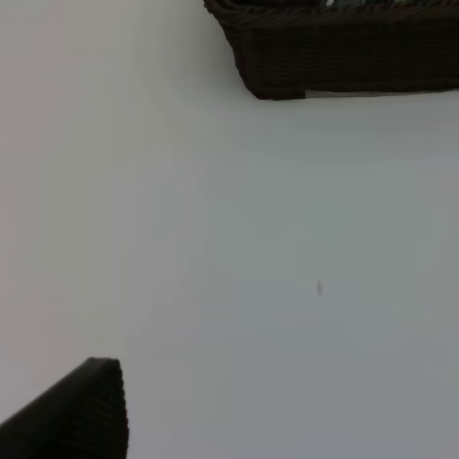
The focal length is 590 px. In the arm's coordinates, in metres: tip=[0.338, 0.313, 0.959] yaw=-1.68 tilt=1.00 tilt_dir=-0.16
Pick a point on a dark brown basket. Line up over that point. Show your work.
Dark brown basket: at (456, 43)
Going straight down, the gripper lands: below the picture
Offset right in the picture ≈ 0.147 m
Offset up in the picture ≈ 0.366 m
Picture right, in the arm's axes = (cos(yaw), sin(yaw)) = (cos(-1.68), sin(-1.68)) = (-0.109, -0.994)
Picture up, in the arm's axes = (-sin(yaw), cos(yaw)) = (0.994, -0.109)
Move = offset right · picture right + offset up · picture up = 0.147 · (-0.109, -0.994) + 0.366 · (0.994, -0.109) = (0.348, -0.186) m
New position = tip + move = (0.338, 0.313) + (0.348, -0.186) = (0.686, 0.127) m
Distance to move = √(0.348² + (-0.186)²) = 0.395 m
Lined up before the move (within 0.02 m)? 0.395 ≥ 0.02, so no
